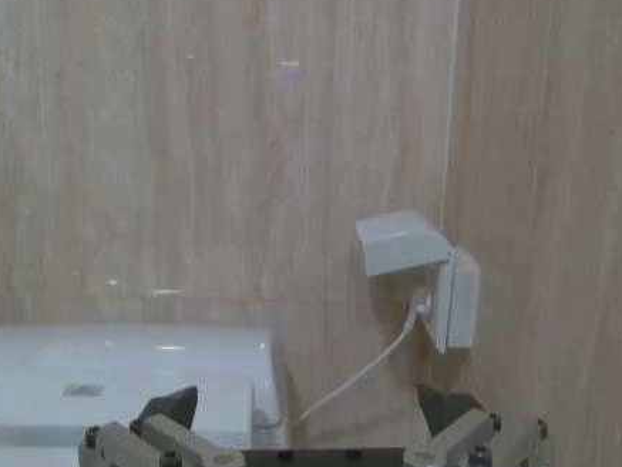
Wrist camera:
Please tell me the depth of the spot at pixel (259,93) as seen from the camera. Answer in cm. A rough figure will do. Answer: 71 cm
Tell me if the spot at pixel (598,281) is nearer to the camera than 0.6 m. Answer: yes
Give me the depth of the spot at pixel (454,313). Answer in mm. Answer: 625 mm
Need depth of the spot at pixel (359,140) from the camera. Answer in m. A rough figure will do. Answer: 0.73 m
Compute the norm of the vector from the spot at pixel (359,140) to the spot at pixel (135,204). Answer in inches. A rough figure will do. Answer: 14 in
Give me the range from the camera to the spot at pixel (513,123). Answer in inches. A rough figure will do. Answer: 22 in
